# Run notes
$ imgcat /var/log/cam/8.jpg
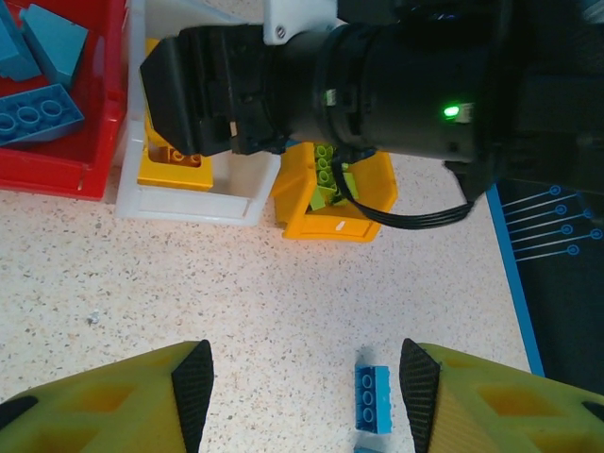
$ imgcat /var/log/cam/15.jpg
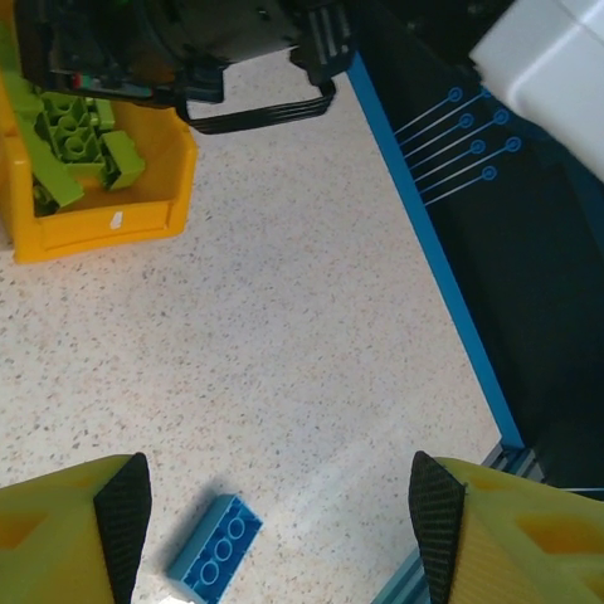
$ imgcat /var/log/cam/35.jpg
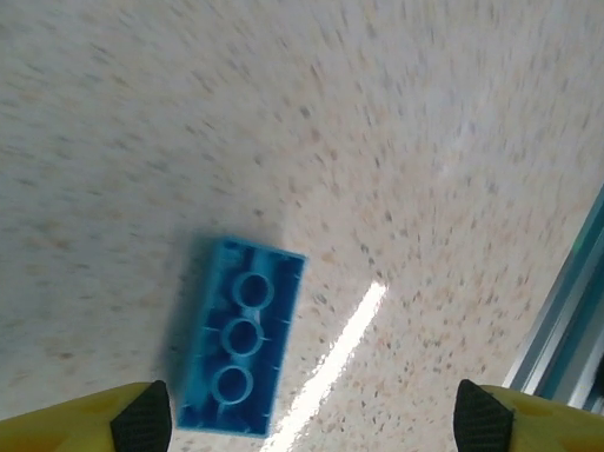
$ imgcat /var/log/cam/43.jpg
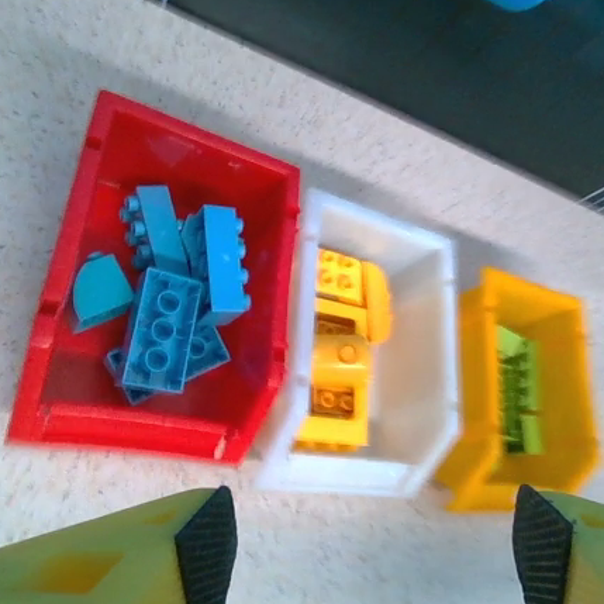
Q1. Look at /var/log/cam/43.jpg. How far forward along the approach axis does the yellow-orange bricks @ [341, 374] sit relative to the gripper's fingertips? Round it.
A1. That'd be 23cm.

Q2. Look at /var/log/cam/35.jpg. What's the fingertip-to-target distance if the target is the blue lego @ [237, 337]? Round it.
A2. Around 7cm to the blue lego @ [237, 337].

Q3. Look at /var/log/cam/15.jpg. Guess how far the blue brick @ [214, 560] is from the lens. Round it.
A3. Around 32cm.

